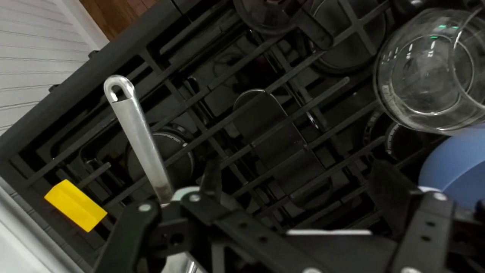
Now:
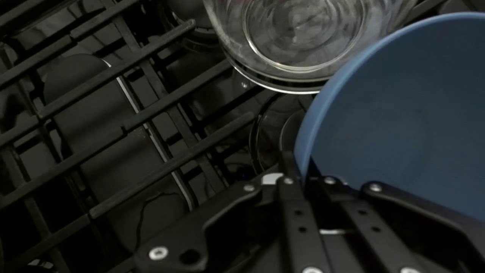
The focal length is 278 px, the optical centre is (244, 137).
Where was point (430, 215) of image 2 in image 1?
on the gripper
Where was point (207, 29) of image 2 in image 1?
[345, 67]
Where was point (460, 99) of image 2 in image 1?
out of view
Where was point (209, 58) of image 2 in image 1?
[345, 87]
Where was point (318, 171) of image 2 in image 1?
on the gripper
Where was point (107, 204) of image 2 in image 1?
[301, 191]
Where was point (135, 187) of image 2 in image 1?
[316, 181]
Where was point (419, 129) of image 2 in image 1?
out of view
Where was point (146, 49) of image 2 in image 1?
[319, 99]
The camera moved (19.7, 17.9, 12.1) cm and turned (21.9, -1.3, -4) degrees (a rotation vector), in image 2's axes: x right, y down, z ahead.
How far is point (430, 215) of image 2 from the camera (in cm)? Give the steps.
Same point in image 1: it moves with the camera, so can't triangulate
Depth ~ 10.2 cm
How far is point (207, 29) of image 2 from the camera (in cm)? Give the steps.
Same point in image 1: (345, 67)
Lens distortion: small
Without the rotation = (345, 67) rotated by (-21.9, 1.3, 4) degrees = (351, 182)
Disparity in y = 182 - 29 = 153 px
Pixels from centre = 182 - 137 = 45 px
Depth = (focal length * move down - pixels from centre * move ahead) / disparity = (278 * 17.9 - 45 * 12.1) / 153 = (4976.2 - 544.5) / 153 = 4431.7 / 153 = 29.0 cm
